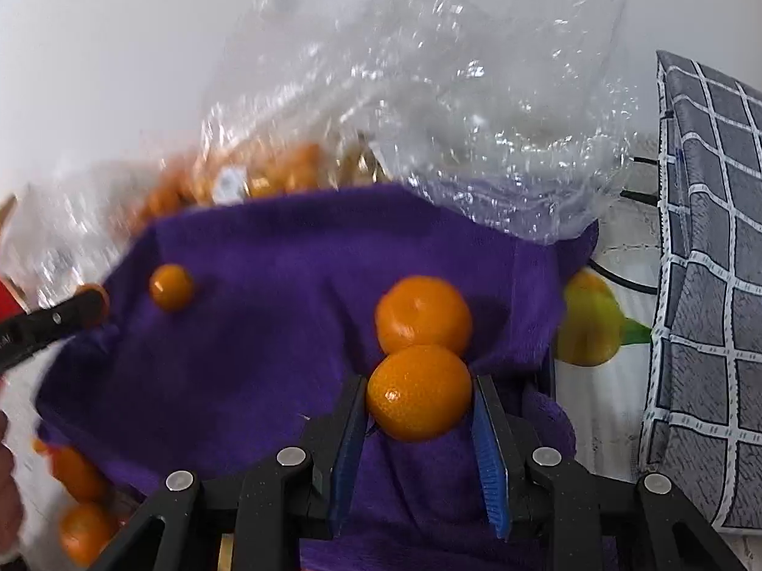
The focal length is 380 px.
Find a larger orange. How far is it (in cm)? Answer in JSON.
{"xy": [422, 312], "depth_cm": 15.4}
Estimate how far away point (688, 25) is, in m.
0.239
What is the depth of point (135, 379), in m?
0.197
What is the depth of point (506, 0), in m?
0.168
